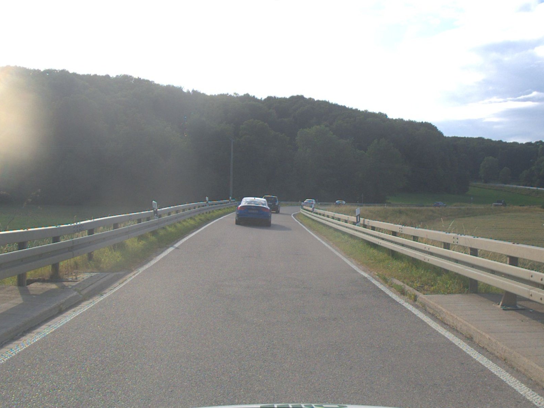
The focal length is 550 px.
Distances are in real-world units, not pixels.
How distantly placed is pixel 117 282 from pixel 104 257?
2678 millimetres

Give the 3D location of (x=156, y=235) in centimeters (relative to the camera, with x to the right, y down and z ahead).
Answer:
(-346, 90, 1649)

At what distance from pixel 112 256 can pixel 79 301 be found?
415 centimetres

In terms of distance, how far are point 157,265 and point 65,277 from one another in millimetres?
2404

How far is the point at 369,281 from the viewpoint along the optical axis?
33.1 ft

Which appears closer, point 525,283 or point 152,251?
point 525,283

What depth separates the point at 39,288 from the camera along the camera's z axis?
761cm

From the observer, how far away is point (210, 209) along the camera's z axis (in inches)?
1466

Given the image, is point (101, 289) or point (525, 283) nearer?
point (525, 283)

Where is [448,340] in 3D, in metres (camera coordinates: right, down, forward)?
(1.88, 1.39, 5.84)

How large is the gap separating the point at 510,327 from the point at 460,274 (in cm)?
286

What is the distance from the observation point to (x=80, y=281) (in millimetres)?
8909

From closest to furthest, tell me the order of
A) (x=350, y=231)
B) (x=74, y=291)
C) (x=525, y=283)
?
(x=525, y=283) < (x=74, y=291) < (x=350, y=231)

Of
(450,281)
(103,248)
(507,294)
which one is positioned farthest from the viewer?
(103,248)

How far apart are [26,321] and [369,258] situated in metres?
8.73

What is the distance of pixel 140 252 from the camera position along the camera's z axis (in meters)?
12.9

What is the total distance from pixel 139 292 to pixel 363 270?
506 cm

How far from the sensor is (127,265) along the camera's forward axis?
11.1 metres

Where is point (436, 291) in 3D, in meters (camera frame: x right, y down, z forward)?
(2.39, 1.22, 8.00)

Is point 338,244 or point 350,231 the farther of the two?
point 350,231

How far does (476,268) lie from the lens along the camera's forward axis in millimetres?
7626

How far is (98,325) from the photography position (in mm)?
6133

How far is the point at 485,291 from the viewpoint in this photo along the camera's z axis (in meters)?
7.91
